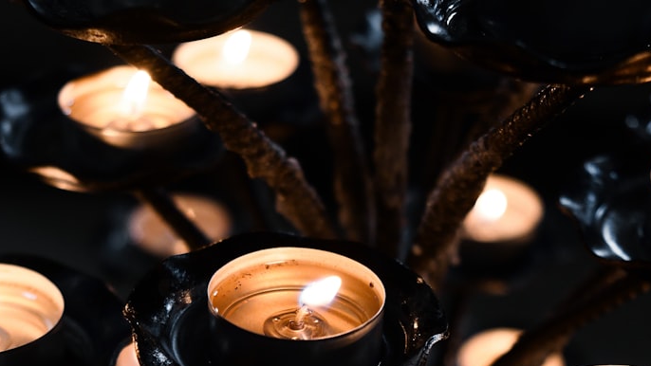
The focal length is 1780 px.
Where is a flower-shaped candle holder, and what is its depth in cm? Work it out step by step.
Position in the image: (270, 307)
Opposite edges: (125, 313), (447, 327)
Apparent span = √((447 − 125)² + (327 − 313)²) = 322 px
Real span ≈ 6.7 cm
Depth = focal length × real span / apparent span = 1780 × 6.7 / 322 = 37.0 cm
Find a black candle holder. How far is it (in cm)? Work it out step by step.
Position in the image: (202, 358)
Opposite edges: (128, 319), (441, 338)
Apparent span = √((441 − 128)² + (338 − 319)²) = 314 px
Real span ≈ 6.4 cm
Depth = focal length × real span / apparent span = 1780 × 6.4 / 314 = 36.3 cm
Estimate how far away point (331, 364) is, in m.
0.352
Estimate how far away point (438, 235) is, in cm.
39.9
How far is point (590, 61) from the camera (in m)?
0.334
